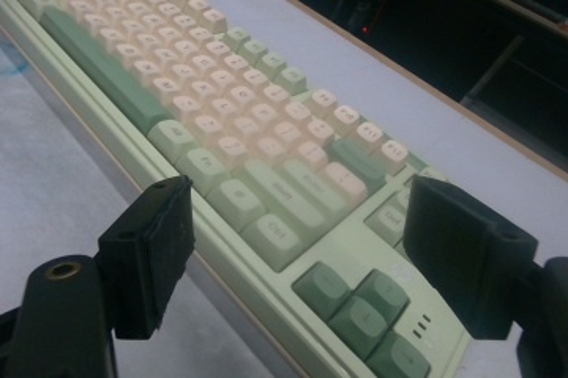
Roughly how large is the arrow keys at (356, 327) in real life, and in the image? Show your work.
Real size ≈ 1.7 cm
Edges: (343, 341), (374, 310)
Size in pixels = √((374 − 343)² + (341 − 310)²) = 44 px
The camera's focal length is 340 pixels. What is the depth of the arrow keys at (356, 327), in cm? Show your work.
Distance = focal length × real size / size in pixels = 340 × 1.7 / 44 = 13.1 cm
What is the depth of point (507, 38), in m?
1.316
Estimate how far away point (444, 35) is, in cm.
147.5
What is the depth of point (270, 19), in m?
0.407
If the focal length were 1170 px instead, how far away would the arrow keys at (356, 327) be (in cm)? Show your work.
Distance = focal length × real size / size in pixels = 1170 × 1.7 / 44 = 45.2 cm
